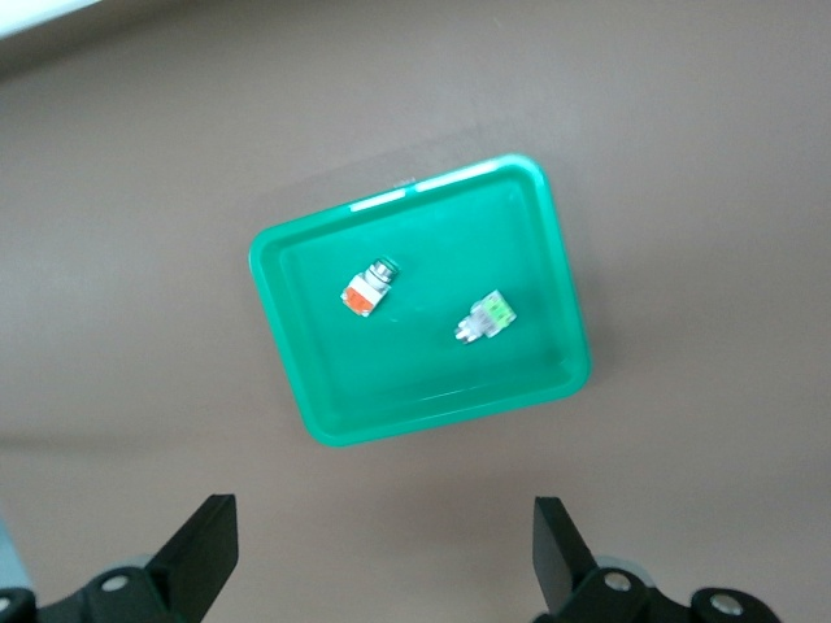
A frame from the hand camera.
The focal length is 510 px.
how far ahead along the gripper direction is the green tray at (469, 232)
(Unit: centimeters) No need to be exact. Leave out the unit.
40
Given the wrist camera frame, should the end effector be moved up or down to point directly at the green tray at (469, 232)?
up
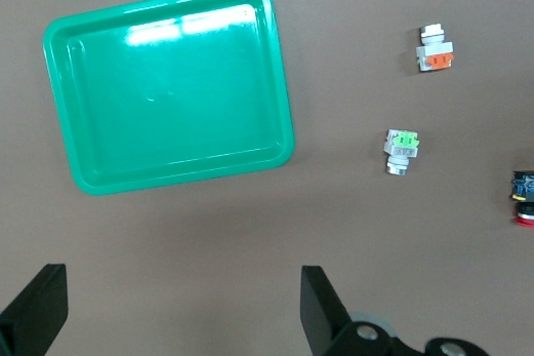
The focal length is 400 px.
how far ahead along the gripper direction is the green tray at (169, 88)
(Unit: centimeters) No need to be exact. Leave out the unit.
44
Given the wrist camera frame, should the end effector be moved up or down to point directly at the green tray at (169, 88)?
up
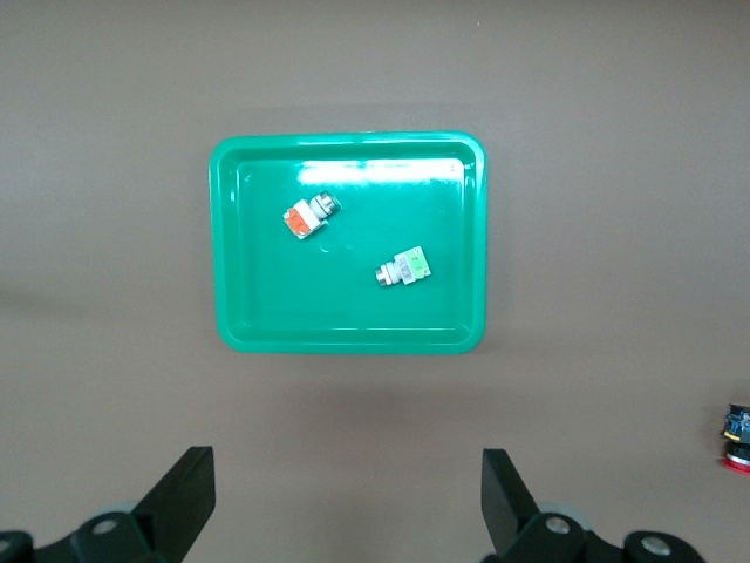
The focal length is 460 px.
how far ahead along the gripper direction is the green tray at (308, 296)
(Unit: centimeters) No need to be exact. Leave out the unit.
42
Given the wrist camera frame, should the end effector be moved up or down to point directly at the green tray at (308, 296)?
up
